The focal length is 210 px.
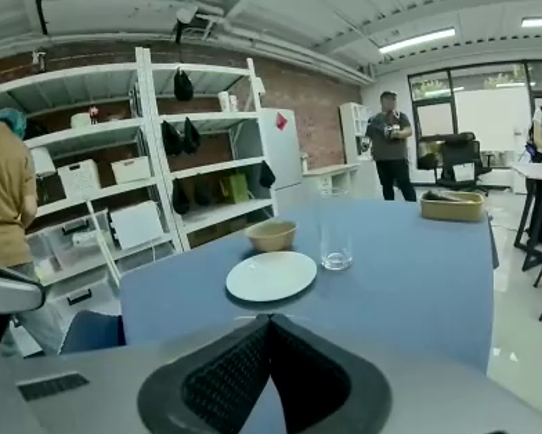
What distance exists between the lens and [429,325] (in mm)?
197

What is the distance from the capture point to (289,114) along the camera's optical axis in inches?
85.10

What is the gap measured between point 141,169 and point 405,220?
58.74 inches

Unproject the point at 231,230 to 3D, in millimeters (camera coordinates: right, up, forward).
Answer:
(-465, -156, 2438)

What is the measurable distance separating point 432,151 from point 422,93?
1.33 metres

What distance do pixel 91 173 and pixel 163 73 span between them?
0.94 m

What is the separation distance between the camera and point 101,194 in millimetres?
1148

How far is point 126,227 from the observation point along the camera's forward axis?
3.908 feet

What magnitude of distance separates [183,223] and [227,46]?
2180mm

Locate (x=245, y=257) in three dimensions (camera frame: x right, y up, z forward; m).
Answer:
(-0.058, -0.093, 0.469)

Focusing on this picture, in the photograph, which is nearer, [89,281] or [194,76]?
[89,281]

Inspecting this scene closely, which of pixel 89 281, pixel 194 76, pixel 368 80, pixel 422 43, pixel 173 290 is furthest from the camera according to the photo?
pixel 368 80

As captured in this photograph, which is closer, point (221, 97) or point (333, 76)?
point (221, 97)

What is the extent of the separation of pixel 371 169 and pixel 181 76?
10.447ft

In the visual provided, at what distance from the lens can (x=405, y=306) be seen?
23.9 centimetres

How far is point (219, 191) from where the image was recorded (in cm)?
231.0

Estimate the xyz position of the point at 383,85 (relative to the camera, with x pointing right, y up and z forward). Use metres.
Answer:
(2.675, 3.123, 4.101)

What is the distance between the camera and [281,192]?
7.230 ft

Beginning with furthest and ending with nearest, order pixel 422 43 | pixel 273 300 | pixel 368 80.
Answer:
pixel 368 80
pixel 422 43
pixel 273 300

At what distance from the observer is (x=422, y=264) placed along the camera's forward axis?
314 mm

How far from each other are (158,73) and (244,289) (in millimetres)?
1800

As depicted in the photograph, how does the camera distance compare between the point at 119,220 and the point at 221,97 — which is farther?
the point at 221,97

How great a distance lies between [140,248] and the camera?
1.29m
